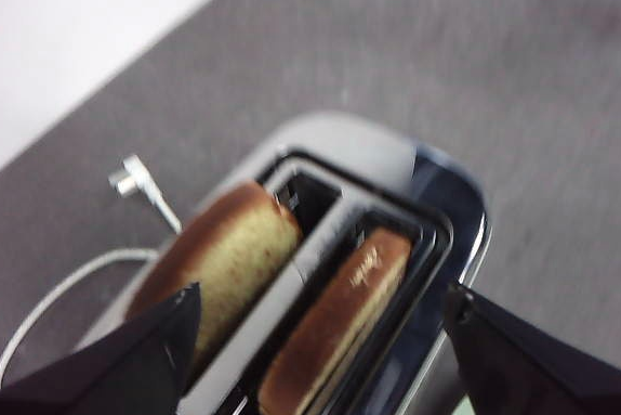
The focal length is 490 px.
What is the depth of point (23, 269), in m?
0.507
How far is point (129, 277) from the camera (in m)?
0.487
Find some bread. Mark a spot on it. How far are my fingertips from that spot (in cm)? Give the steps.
Where the fingertips would meet: at (326, 317), depth ≈ 12.3 cm
Bread: at (332, 328), depth ≈ 22.8 cm
Ahead = object depth - fingertip depth = 22.8 - 12.3 = 10.5 cm
Right of the fingertips ≈ 0.4 cm
Down from the fingertips ≈ 3.1 cm
Distance = √(ahead² + right² + down²) = √(10.5² + 0.4² + 3.1²) = 11.0 cm
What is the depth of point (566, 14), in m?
0.630
